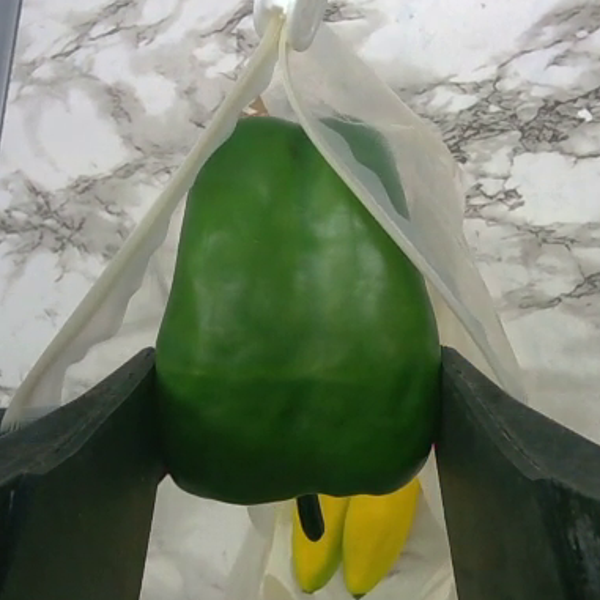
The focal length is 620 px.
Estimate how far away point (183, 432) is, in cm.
12.6
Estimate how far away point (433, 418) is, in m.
0.133
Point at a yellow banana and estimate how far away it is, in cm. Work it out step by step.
Location: (378, 520)
Edges: (345, 527), (405, 542)
Apparent span = √((405 − 345)² + (542 − 527)²) = 62 px
True span ≈ 3.2 cm
Distance = focal length × true span / apparent span = 620 × 3.2 / 62 = 32.0 cm
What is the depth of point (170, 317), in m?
0.129
